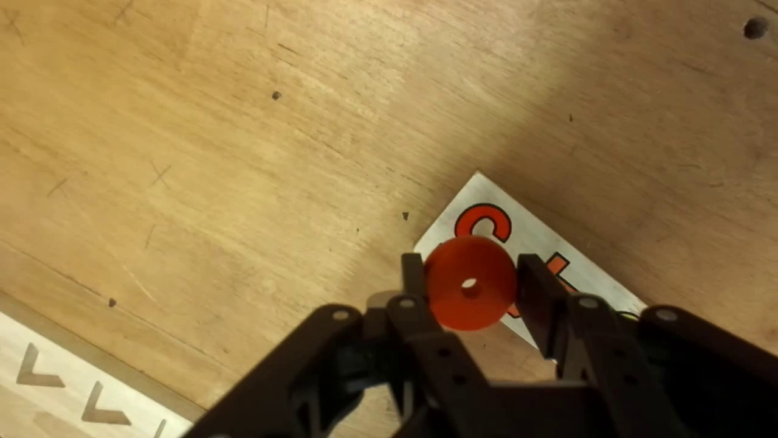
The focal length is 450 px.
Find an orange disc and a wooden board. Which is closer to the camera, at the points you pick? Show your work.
Orange disc: pixel (468, 265), depth ≈ 16.3 cm
Wooden board: pixel (206, 199), depth ≈ 25.3 cm
Depths: 16.3 < 25.3
Closer to the camera: orange disc
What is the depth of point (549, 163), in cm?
22.3
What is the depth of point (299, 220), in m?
0.249
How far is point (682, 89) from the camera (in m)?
0.207
